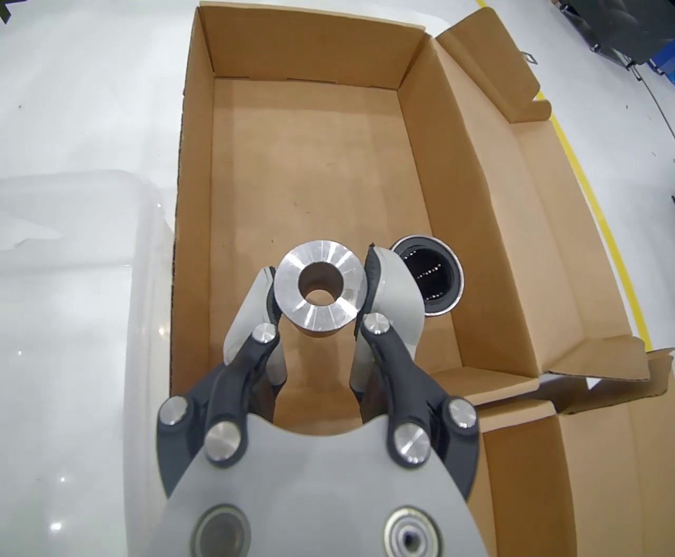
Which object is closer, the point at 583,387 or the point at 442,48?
the point at 583,387

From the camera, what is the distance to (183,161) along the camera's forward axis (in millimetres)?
153

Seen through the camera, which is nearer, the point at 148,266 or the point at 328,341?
the point at 148,266

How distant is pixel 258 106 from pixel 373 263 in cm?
23.0

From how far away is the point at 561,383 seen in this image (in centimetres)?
15.0

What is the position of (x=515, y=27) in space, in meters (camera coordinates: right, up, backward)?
(1.382, 1.804, -1.642)

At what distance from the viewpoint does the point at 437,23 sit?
349 millimetres

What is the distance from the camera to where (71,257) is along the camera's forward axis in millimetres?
174

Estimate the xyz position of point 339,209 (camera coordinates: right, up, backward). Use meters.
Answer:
(0.009, 0.057, -0.232)

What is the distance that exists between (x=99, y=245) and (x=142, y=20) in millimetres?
299

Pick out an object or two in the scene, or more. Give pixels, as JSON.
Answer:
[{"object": "silver metal ring", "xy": [343, 268]}]

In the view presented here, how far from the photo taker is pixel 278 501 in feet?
0.160

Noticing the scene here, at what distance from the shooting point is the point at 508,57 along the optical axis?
0.839 ft

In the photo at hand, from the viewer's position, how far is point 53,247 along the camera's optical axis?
156 mm

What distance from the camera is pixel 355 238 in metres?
0.227

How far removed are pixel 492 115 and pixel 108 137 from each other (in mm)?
401

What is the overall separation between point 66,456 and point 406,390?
23.6 cm

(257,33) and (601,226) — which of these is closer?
(257,33)
